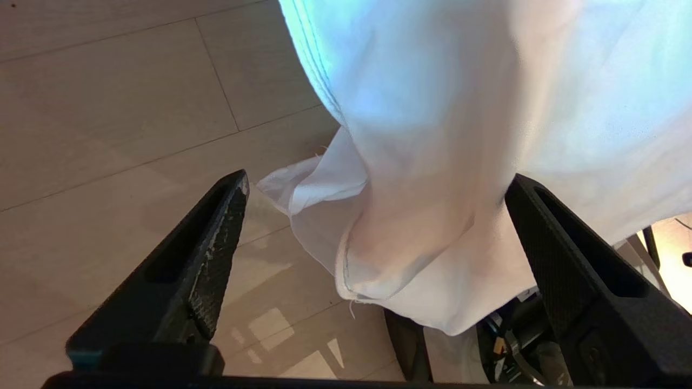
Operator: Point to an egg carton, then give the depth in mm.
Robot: No egg carton in view.
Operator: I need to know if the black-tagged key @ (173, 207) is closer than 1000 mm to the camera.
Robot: Not in this picture.
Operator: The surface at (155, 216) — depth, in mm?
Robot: About 641 mm.
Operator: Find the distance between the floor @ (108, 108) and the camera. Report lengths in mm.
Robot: About 588 mm.
